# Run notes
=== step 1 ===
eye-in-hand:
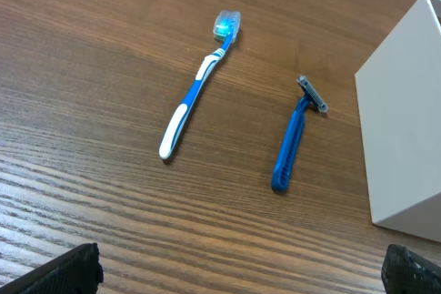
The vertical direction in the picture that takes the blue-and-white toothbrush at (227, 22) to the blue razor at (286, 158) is down.
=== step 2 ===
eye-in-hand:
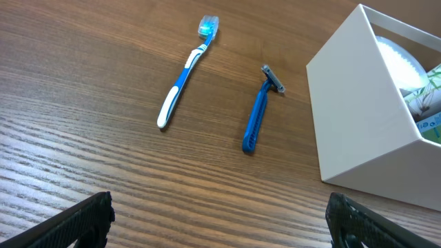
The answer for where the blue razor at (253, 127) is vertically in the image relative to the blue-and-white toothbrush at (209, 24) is down.
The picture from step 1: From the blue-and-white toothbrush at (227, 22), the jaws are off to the right as seen in the photo.
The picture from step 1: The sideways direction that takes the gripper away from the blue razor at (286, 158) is left.
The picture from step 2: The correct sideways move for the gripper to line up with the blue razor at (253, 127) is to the right.
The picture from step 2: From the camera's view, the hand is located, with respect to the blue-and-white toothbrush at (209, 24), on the right.
